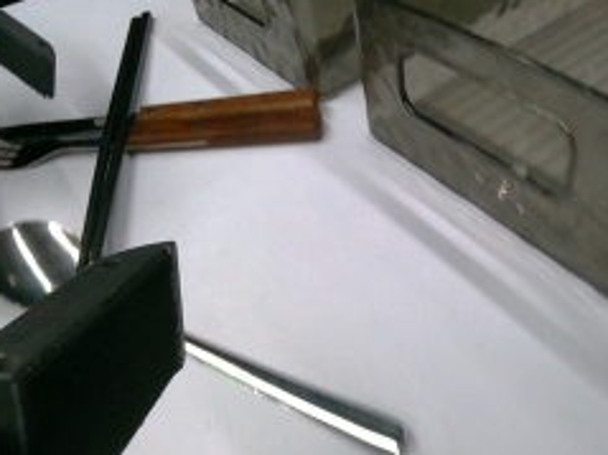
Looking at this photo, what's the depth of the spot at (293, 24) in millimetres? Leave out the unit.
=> 271
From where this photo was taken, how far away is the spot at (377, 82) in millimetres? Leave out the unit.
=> 238
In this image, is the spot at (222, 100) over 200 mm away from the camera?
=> Yes
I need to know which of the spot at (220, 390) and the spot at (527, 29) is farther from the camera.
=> spot at (527, 29)
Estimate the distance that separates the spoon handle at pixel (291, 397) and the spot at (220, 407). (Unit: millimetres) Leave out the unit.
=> 24
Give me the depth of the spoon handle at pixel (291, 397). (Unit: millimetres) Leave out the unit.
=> 184
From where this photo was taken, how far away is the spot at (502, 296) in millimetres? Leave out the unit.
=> 192
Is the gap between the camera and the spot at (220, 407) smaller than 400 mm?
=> Yes
